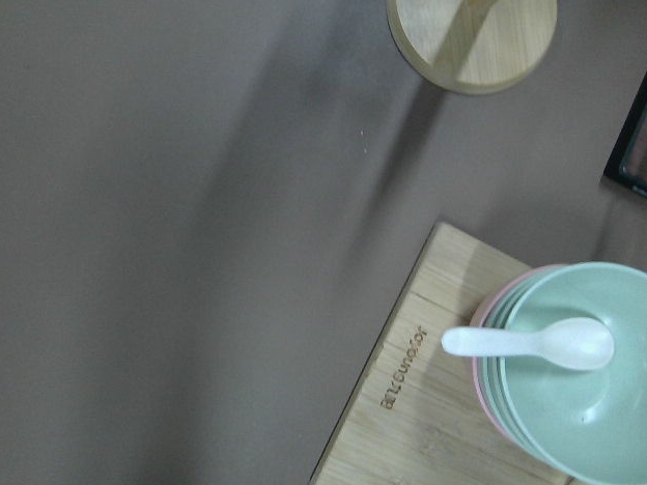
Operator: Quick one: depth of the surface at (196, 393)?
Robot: The camera is 0.368 m from the surface at (196, 393).
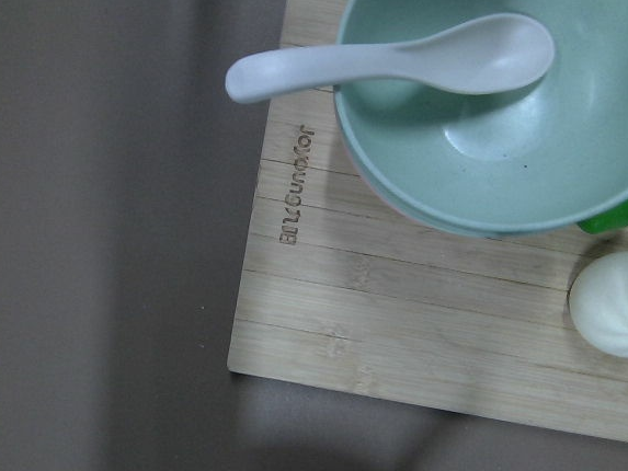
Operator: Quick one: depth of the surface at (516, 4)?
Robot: The camera is 0.240 m from the surface at (516, 4).
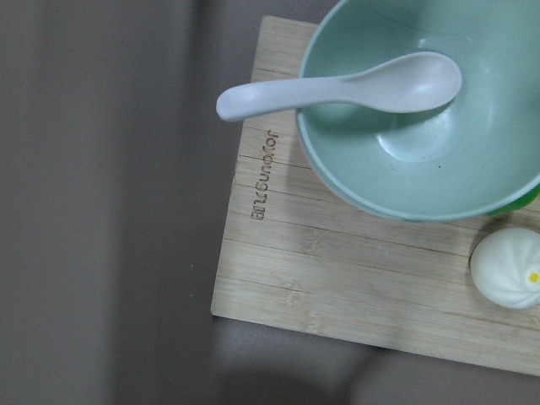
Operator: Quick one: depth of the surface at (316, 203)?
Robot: The camera is 0.314 m from the surface at (316, 203).
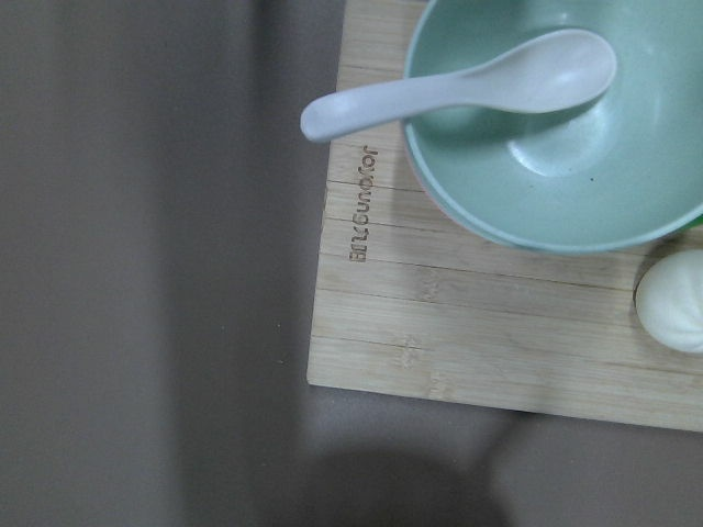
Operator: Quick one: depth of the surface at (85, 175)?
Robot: The camera is 0.329 m from the surface at (85, 175).
